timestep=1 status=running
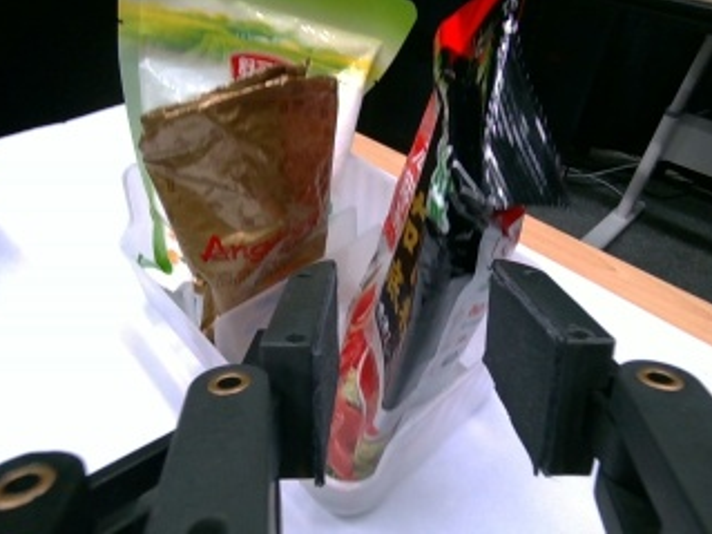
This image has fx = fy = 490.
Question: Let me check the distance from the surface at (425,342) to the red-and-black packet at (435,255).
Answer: 2.9 centimetres.

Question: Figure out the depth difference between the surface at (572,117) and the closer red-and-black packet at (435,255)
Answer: 154.9 centimetres.

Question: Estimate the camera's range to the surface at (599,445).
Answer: 7.2 centimetres.

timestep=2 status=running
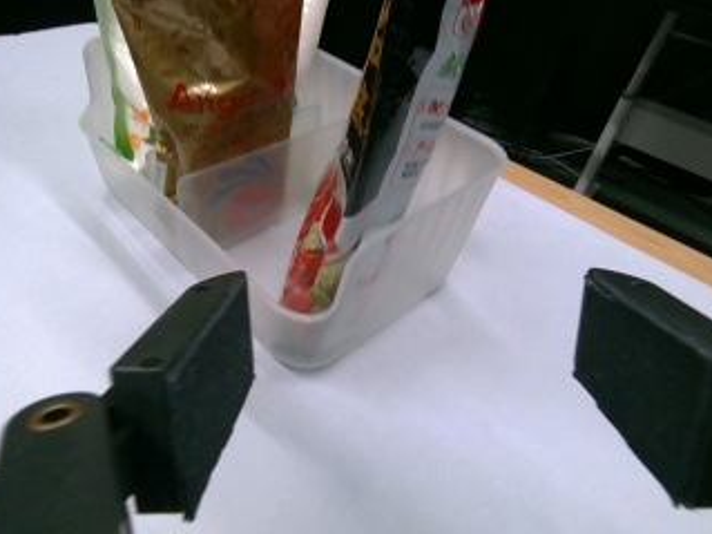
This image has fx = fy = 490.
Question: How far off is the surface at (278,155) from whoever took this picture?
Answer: 28.4 centimetres.

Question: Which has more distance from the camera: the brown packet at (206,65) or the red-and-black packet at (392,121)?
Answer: The brown packet.

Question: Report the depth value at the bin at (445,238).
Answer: 24.6 centimetres.

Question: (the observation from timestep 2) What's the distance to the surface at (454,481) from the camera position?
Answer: 21.6 centimetres.

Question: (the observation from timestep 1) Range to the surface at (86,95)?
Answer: 117.3 centimetres.

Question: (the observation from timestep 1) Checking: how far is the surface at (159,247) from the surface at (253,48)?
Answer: 13.3 centimetres.

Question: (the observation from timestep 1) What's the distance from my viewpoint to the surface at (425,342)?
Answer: 14.5 centimetres.

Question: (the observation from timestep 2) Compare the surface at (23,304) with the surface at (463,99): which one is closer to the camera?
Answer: The surface at (23,304).

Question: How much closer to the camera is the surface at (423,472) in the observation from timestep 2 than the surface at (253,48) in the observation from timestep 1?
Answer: 6.3 centimetres.

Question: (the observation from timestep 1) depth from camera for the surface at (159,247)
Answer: 30.9 centimetres.

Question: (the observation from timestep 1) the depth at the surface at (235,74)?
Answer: 28.4 centimetres.

